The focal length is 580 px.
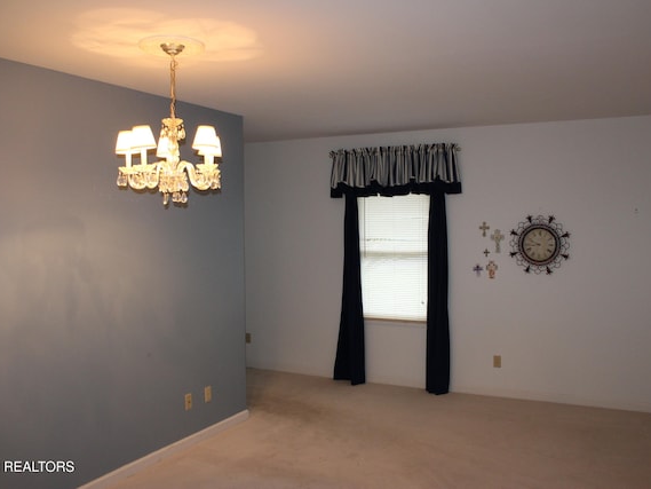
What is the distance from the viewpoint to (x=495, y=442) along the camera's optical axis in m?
4.27

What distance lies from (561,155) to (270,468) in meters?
3.59

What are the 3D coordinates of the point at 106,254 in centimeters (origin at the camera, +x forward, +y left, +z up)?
(370, 138, -7)

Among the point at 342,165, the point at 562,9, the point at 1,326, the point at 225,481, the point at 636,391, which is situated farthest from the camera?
the point at 342,165

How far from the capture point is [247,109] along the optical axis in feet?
14.8

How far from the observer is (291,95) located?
400 centimetres

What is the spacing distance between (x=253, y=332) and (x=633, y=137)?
169 inches

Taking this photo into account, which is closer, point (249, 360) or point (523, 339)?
point (523, 339)

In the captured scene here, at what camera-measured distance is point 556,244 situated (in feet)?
16.9

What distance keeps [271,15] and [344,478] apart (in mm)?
2799

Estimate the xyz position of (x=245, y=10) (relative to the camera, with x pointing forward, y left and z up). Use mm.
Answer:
(2394, 329, 960)

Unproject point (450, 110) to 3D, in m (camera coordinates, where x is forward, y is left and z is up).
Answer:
(4.59, -0.99, 1.06)

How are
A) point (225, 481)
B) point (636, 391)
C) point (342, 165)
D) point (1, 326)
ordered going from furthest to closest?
1. point (342, 165)
2. point (636, 391)
3. point (225, 481)
4. point (1, 326)

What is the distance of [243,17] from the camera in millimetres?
2479

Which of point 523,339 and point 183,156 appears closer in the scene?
point 183,156

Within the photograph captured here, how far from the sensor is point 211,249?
455cm

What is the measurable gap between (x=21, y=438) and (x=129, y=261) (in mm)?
1217

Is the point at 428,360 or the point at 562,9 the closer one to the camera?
the point at 562,9

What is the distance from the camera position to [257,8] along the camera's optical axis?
2370mm

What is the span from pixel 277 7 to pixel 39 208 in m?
1.84

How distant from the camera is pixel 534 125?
17.1 ft

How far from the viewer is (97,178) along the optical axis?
3.62 meters

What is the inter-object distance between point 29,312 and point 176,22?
178cm
